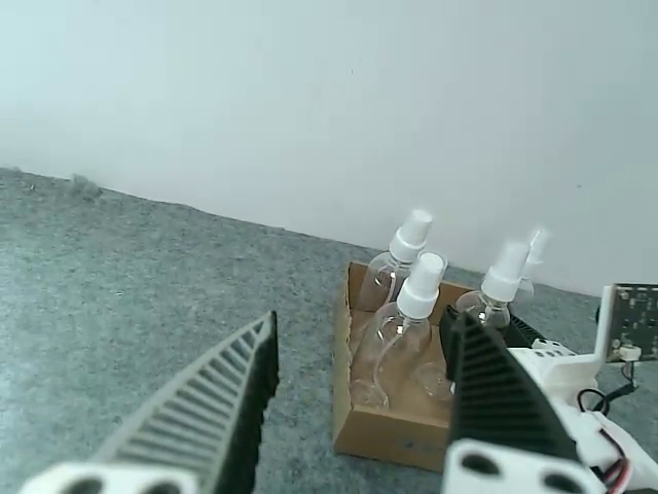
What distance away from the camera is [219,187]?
504mm

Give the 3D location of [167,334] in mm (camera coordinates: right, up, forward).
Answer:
(-128, -68, 370)

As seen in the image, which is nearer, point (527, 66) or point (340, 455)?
point (340, 455)

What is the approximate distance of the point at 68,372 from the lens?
324 mm

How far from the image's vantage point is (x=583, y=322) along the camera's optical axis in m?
0.52

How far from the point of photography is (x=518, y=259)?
32.6 centimetres

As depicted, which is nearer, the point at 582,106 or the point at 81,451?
the point at 81,451

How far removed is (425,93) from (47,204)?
38.6 cm

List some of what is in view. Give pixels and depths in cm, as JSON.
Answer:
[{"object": "box", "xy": [380, 437], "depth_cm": 30.9}, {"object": "white wall", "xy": [309, 103], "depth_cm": 45.2}]

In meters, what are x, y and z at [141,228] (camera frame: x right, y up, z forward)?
(-0.188, 0.020, 0.467)

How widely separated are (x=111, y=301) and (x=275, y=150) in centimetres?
21.3

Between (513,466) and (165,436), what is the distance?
0.06 m

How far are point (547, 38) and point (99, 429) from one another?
18.60 inches

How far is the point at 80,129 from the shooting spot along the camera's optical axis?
1.537 ft

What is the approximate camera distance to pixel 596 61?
42.7 cm

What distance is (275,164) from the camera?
489mm

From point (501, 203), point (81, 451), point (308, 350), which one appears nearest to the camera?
point (81, 451)

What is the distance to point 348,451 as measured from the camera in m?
0.32
